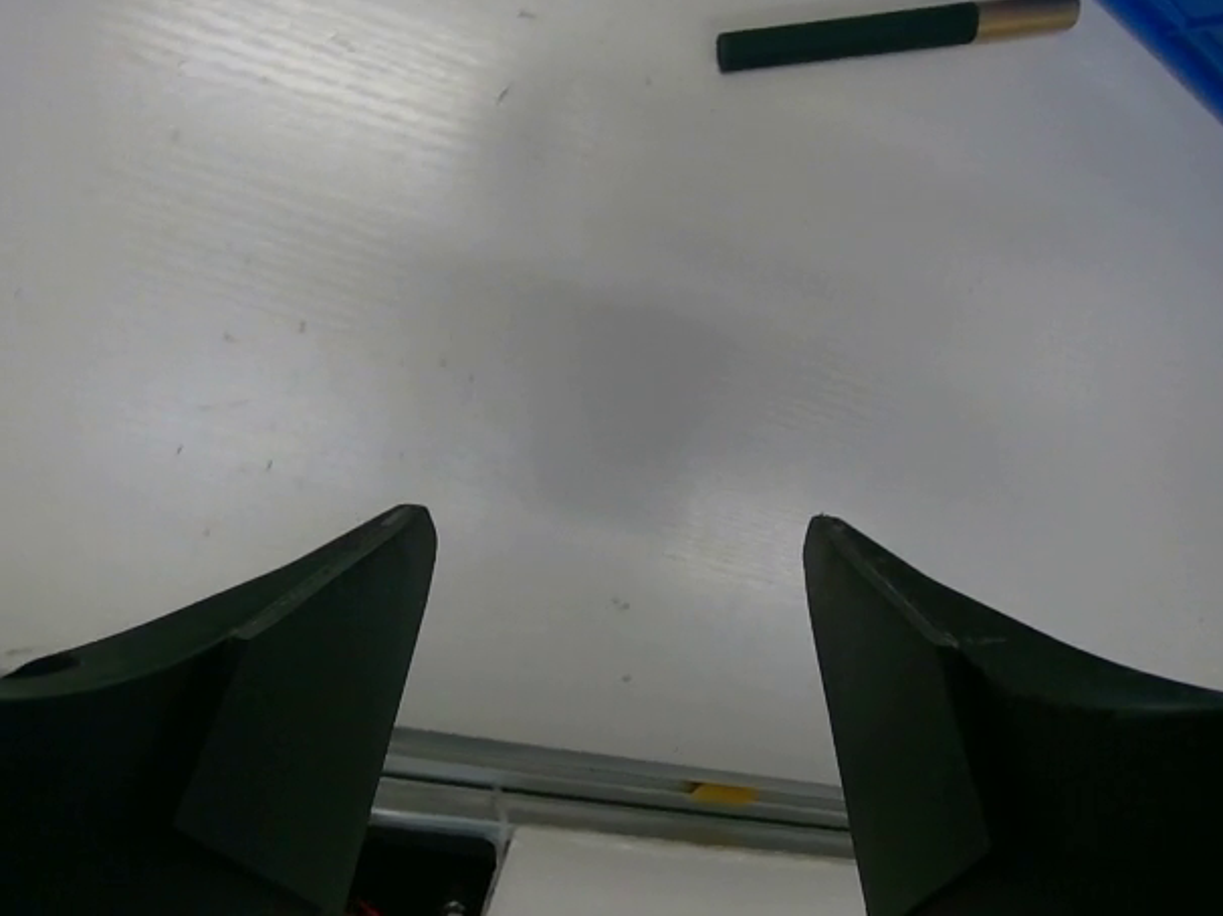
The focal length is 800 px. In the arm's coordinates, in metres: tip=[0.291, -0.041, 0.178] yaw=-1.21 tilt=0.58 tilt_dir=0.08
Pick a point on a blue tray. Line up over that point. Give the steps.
Blue tray: pixel (1207, 9)
Spot straight below the gripper: (553, 344)
Error right in the picture: about 0.220 m
Error up in the picture: about 0.118 m
Picture right, in the arm's axes = (cos(yaw), sin(yaw)) = (cos(-1.21), sin(-1.21)) = (0.353, -0.936)
Picture up, in the arm's axes = (-sin(yaw), cos(yaw)) = (0.936, 0.353)
Move = error right * picture right + error up * picture up = 0.220 * (0.353, -0.936) + 0.118 * (0.936, 0.353) = (0.188, -0.164) m
Goal = tip + move = (0.291, -0.041) + (0.188, -0.164) = (0.479, -0.205) m
Length of the move = sqrt(0.188^2 + (-0.164)^2) = 0.249 m
Already lined up (within 0.02 m)? 0.249 >= 0.02, so no
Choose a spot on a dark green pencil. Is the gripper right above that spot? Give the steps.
Dark green pencil: pixel (965, 23)
Spot straight below the gripper: (553, 344)
Error right in the picture: about 0.146 m
Error up in the picture: about 0.115 m
Picture right, in the arm's axes = (cos(yaw), sin(yaw)) = (cos(-1.21), sin(-1.21)) = (0.353, -0.936)
Picture up, in the arm's axes = (-sin(yaw), cos(yaw)) = (0.936, 0.353)
Move = error right * picture right + error up * picture up = 0.146 * (0.353, -0.936) + 0.115 * (0.936, 0.353) = (0.159, -0.096) m
Goal = tip + move = (0.291, -0.041) + (0.159, -0.096) = (0.450, -0.137) m
Length of the move = sqrt(0.159^2 + (-0.096)^2) = 0.186 m
Lined up (within 0.02 m)? 0.186 >= 0.02, so no
